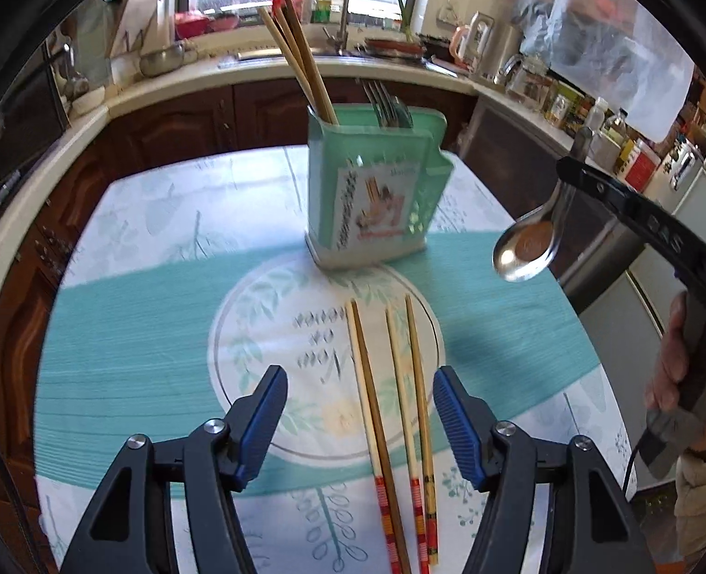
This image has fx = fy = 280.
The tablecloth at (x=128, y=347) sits twenty centimetres from the camera.
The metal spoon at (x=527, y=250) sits seventeen centimetres from the camera.
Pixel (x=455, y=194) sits forty-one centimetres from the camera.
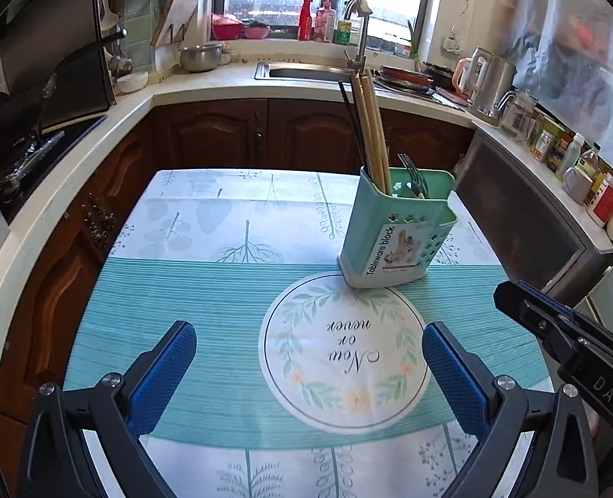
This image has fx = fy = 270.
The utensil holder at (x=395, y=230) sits twenty-seven centimetres from the camera.
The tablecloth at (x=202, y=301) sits thirty centimetres from the camera.
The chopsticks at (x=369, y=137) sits twenty-four centimetres from the camera.
